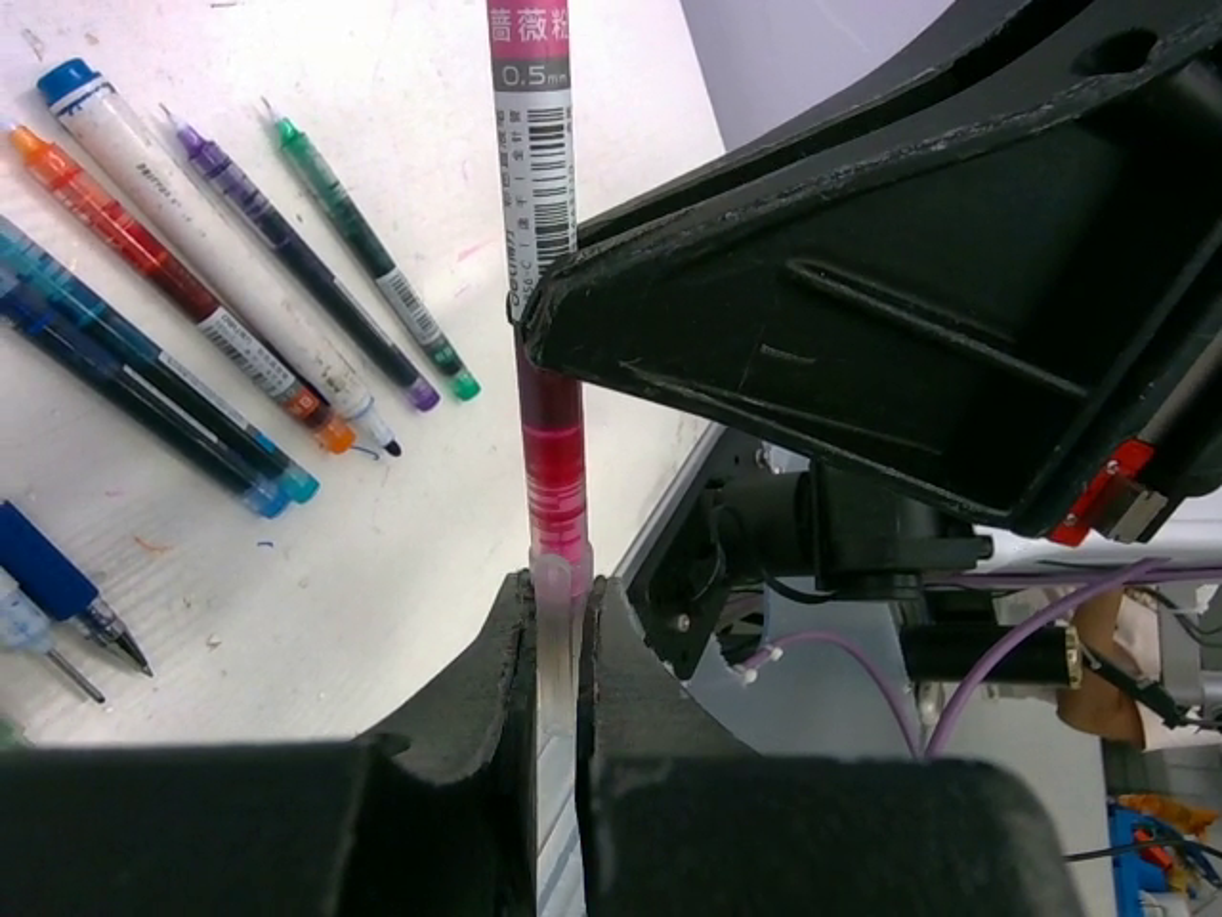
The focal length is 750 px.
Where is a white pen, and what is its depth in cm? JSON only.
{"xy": [79, 94], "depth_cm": 18.1}
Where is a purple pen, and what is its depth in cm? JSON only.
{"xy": [210, 161], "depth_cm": 21.3}
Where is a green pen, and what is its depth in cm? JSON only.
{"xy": [298, 151], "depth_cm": 24.2}
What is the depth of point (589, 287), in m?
0.10
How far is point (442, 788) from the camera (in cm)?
4.0
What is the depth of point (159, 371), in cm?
19.4
